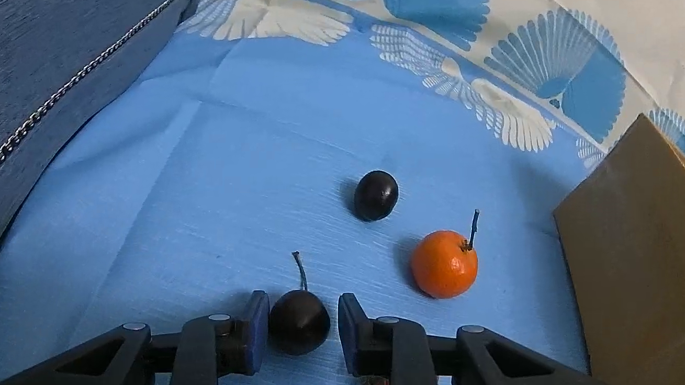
**Let me know the depth of the small dark round fruit located at (x=377, y=192). In cm, please.**
The depth is 21.9 centimetres.

**Ignore everything else; how wide is the small dark round fruit located at (x=377, y=192)? In cm, please.**
roughly 2.6 centimetres

**Do you think the cardboard box or the dark stemmed fruit located at (x=298, y=319) is closer to the camera?**
Going with the dark stemmed fruit.

